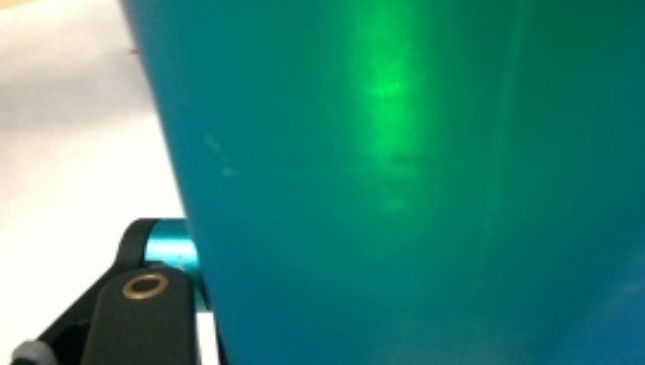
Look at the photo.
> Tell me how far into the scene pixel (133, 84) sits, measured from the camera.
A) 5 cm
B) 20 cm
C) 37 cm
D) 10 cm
C
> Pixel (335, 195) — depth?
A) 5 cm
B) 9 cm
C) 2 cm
A
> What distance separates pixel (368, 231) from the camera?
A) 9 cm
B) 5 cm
B
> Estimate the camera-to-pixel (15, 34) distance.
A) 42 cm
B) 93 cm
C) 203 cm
A
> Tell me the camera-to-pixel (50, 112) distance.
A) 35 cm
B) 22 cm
A
